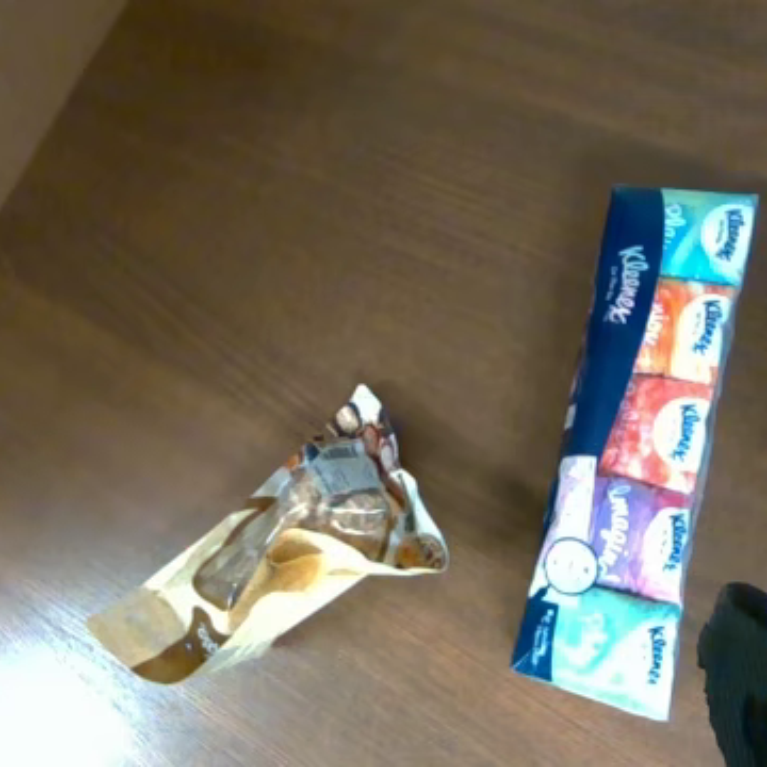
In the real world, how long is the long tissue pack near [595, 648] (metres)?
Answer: roughly 0.264 m
